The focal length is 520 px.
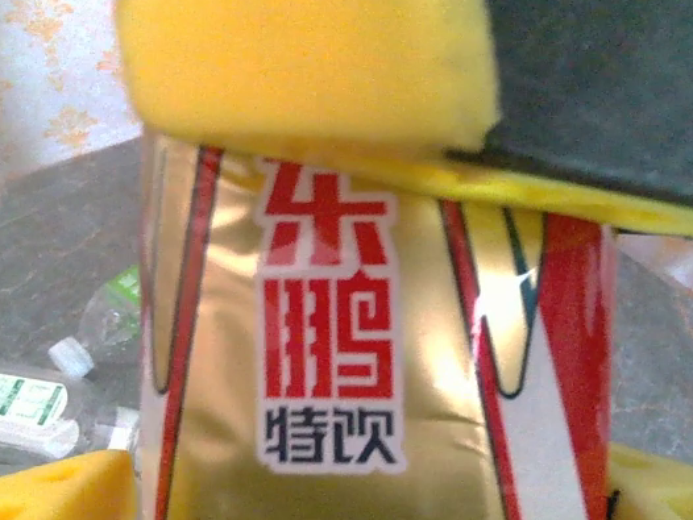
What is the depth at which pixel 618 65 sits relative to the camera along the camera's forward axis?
4.4 centimetres

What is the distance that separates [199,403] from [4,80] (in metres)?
0.563

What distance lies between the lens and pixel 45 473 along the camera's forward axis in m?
0.079

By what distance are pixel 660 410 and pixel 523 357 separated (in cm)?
52.4

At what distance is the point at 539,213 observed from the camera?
0.201ft

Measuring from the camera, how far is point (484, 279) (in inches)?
2.39

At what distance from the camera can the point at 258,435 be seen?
0.059 meters

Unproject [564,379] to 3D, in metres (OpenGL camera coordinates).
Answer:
(0.026, -0.014, -0.062)

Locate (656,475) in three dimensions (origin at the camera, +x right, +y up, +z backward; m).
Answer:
(0.043, -0.030, -0.072)

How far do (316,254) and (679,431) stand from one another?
542mm

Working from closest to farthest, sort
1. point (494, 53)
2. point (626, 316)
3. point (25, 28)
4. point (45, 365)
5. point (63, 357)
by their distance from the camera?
point (494, 53)
point (63, 357)
point (45, 365)
point (25, 28)
point (626, 316)

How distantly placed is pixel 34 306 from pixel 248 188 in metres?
0.472

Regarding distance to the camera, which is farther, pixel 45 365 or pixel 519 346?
pixel 45 365

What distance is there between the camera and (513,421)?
6.0cm

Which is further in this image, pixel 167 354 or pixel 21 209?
pixel 21 209

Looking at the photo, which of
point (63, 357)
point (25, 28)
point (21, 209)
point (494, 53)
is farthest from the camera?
point (21, 209)

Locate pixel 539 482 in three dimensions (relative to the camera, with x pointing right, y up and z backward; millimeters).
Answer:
(23, -26, -61)

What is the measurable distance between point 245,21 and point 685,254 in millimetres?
702

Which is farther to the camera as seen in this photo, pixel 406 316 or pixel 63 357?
pixel 63 357

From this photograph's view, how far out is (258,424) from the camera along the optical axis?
5.9 cm

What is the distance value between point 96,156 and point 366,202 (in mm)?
617

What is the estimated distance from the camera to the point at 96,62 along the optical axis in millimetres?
538

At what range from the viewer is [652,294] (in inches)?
23.36
